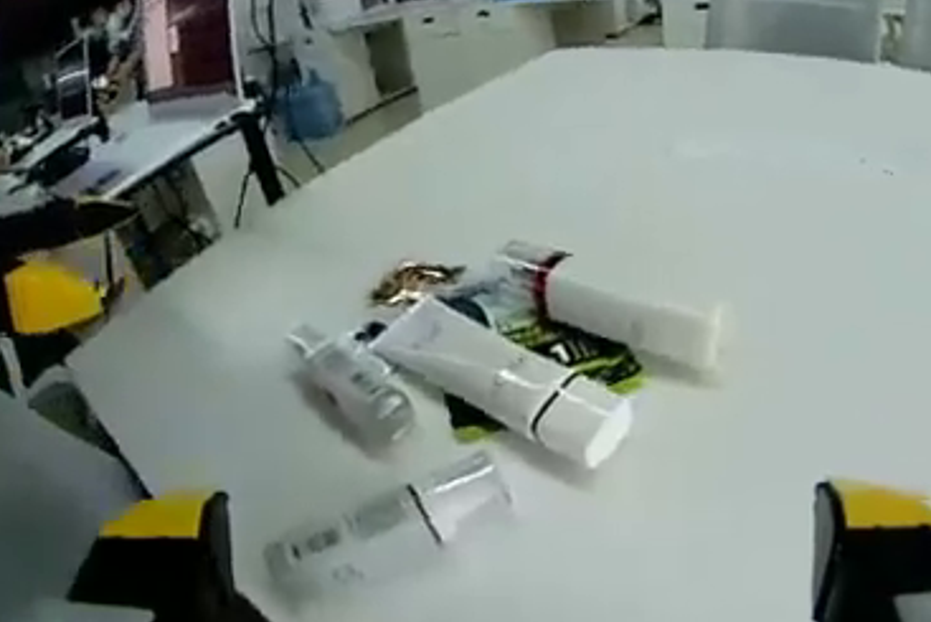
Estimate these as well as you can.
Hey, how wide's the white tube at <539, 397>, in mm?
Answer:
Around 41 mm
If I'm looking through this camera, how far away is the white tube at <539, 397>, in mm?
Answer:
Around 272 mm
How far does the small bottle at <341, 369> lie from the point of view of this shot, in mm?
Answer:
Around 315 mm
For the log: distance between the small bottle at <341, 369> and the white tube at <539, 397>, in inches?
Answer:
Around 5.1 in
